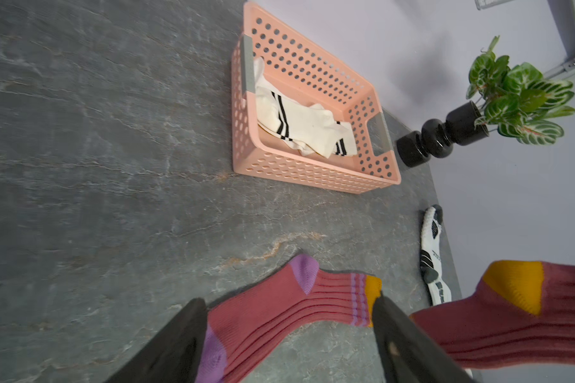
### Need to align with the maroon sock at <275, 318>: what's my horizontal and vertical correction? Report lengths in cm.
Left by 1.2 centimetres, down by 15.7 centimetres

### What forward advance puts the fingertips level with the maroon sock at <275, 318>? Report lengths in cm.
Approximately 10.2 centimetres

